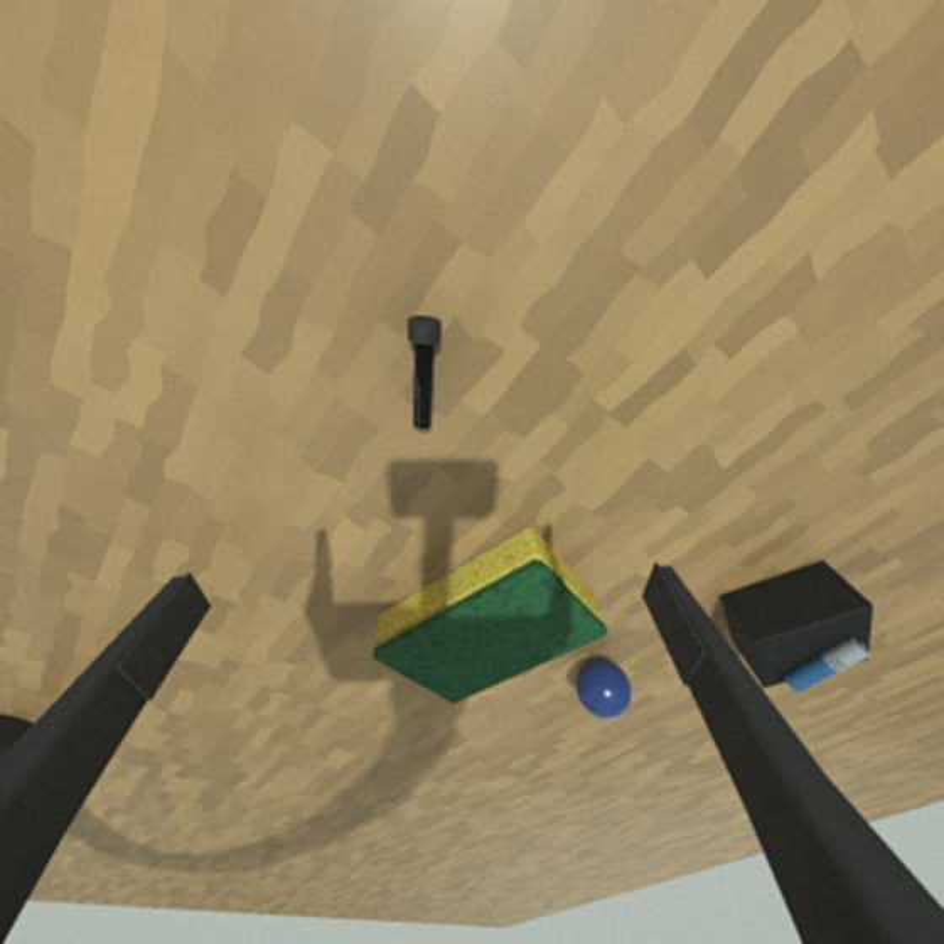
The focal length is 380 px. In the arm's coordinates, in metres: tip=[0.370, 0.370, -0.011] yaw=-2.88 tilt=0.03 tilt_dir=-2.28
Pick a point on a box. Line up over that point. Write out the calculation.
Box: pixel (794, 619)
Spot straight below the gripper: (437, 421)
Offset right in the image ≈ 0.195 m
Offset up in the image ≈ -0.113 m
Image right, in the arm's axes = (cos(yaw), sin(yaw)) = (cos(-2.88), sin(-2.88)) = (-0.966, -0.259)
Image up, in the arm's axes = (-sin(yaw), cos(yaw)) = (0.259, -0.966)
Move = offset right × image right + offset up × image up = 0.195 × (-0.966, -0.259) + (-0.113) × (0.259, -0.966) = (-0.218, 0.059) m
Target = tip + move = (0.370, 0.370) + (-0.218, 0.059) = (0.152, 0.429) m
Distance to move = √((-0.218)² + 0.059²) = 0.226 m
Lined up before the move (within 0.02 m)? 0.226 ≥ 0.02, so no
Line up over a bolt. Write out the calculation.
Bolt: pixel (423, 366)
Spot straight below the gripper: (437, 421)
Offset right in the image ≈ -0.003 m
Offset up in the image ≈ 0.028 m
Image right, in the arm's axes = (cos(yaw), sin(yaw)) = (cos(-2.88), sin(-2.88)) = (-0.966, -0.259)
Image up, in the arm's axes = (-sin(yaw), cos(yaw)) = (0.259, -0.966)
Move = offset right × image right + offset up × image up = -0.003 × (-0.966, -0.259) + 0.028 × (0.259, -0.966) = (0.010, -0.026) m
Target = tip + move = (0.370, 0.370) + (0.010, -0.026) = (0.380, 0.344) m
Distance to move = √(0.010² + (-0.026)²) = 0.028 m
Lined up before the move (within 0.02 m)? 0.028 ≥ 0.02, so no
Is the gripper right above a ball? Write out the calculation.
Ball: pixel (602, 688)
Spot straight below the gripper: (437, 421)
Offset right in the image ≈ 0.099 m
Offset up in the image ≈ -0.181 m
Image right, in the arm's axes = (cos(yaw), sin(yaw)) = (cos(-2.88), sin(-2.88)) = (-0.966, -0.259)
Image up, in the arm's axes = (-sin(yaw), cos(yaw)) = (0.259, -0.966)
Move = offset right × image right + offset up × image up = 0.099 × (-0.966, -0.259) + (-0.181) × (0.259, -0.966) = (-0.143, 0.149) m
Target = tip + move = (0.370, 0.370) + (-0.143, 0.149) = (0.227, 0.519) m
Distance to move = √((-0.143)² + 0.149²) = 0.207 m
Lined up (within 0.02 m)? 0.207 ≥ 0.02, so no
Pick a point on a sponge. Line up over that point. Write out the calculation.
Sponge: pixel (489, 621)
Spot straight below the gripper: (437, 421)
Offset right in the image ≈ 0.023 m
Offset up in the image ≈ -0.101 m
Image right, in the arm's axes = (cos(yaw), sin(yaw)) = (cos(-2.88), sin(-2.88)) = (-0.966, -0.259)
Image up, in the arm's axes = (-sin(yaw), cos(yaw)) = (0.259, -0.966)
Move = offset right × image right + offset up × image up = 0.023 × (-0.966, -0.259) + (-0.101) × (0.259, -0.966) = (-0.048, 0.092) m
Target = tip + move = (0.370, 0.370) + (-0.048, 0.092) = (0.322, 0.462) m
Distance to move = √((-0.048)² + 0.092²) = 0.104 m
Lined up before the move (within 0.02 m)? 0.104 ≥ 0.02, so no
